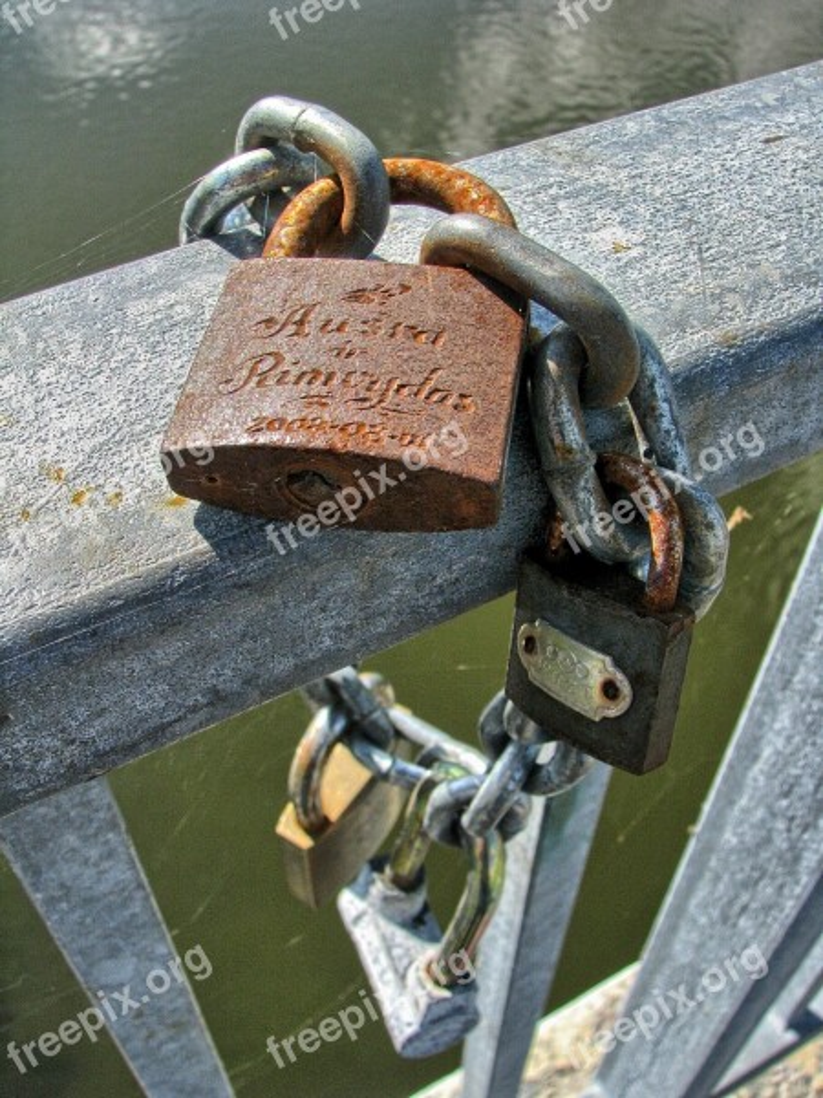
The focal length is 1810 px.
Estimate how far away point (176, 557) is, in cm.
30.7
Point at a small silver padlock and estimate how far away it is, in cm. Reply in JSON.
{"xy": [414, 932], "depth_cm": 49.6}
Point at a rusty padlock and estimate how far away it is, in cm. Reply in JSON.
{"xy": [357, 376], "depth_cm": 32.4}
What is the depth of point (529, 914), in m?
0.532
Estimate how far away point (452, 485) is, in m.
0.310
